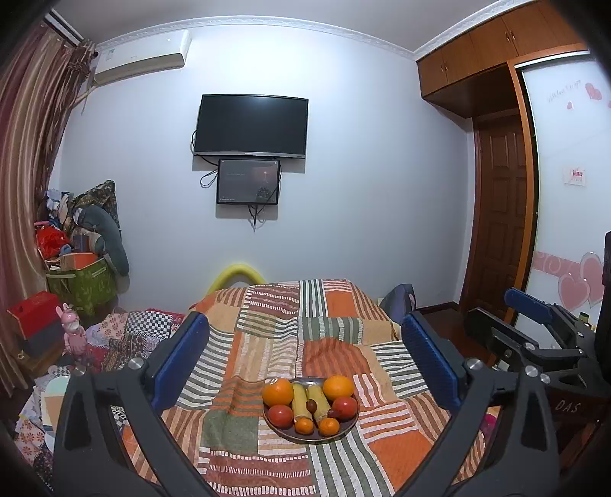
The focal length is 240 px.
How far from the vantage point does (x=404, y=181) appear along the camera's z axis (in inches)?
67.21

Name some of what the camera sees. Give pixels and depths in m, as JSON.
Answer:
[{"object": "plate", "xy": [349, 424], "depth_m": 0.334}]

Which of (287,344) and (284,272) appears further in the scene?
(284,272)

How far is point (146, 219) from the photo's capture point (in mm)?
1326

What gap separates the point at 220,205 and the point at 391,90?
1.636 metres

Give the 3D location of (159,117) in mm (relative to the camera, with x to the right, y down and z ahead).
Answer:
(-1026, -894, 1209)

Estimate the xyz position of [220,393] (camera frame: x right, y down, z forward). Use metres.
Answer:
(-0.184, 0.314, 0.405)

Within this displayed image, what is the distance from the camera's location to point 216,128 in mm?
1271

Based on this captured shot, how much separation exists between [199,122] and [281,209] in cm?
81.3

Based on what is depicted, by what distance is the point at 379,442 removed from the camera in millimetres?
295

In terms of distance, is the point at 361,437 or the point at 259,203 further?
the point at 259,203

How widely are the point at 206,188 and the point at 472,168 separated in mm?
2367

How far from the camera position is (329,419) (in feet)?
1.080

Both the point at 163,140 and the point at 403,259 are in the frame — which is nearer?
the point at 163,140

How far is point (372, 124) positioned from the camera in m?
1.563

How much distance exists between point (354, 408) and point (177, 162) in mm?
1596

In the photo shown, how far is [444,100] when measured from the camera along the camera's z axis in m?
1.518

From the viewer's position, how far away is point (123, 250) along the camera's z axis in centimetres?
125.2
